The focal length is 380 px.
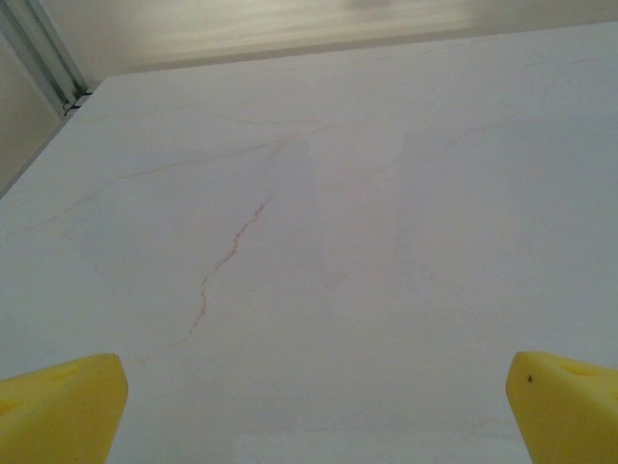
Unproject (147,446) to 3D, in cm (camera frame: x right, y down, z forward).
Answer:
(-6.6, 8.7, 15.2)

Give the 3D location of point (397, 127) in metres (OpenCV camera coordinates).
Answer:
(0.065, -0.078, 0.283)

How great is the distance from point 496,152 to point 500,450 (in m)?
0.18

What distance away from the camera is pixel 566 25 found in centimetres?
38.4

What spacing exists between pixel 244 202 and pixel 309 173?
0.05m

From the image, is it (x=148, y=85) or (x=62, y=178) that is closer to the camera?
(x=62, y=178)

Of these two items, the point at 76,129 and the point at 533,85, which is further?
the point at 76,129

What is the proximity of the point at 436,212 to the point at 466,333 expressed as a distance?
0.08m

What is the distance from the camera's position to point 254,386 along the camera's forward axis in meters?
0.16

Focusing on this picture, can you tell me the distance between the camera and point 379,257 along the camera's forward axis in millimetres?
203

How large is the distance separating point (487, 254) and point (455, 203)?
4.0 cm

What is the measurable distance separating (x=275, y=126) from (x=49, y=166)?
0.613 feet

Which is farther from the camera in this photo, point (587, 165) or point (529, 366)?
point (587, 165)

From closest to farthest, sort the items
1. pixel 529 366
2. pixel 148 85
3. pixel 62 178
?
pixel 529 366 → pixel 62 178 → pixel 148 85

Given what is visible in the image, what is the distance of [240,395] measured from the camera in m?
0.16

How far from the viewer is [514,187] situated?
0.740ft

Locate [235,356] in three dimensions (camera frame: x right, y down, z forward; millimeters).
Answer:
(-34, 57, 175)

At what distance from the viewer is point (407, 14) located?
0.38 m

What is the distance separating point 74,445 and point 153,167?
236 mm

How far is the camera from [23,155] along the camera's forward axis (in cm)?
38.8

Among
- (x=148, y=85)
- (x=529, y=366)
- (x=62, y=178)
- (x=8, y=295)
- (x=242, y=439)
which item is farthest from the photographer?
(x=148, y=85)

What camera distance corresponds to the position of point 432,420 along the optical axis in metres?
0.15

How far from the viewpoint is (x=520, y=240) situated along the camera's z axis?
19.9 cm
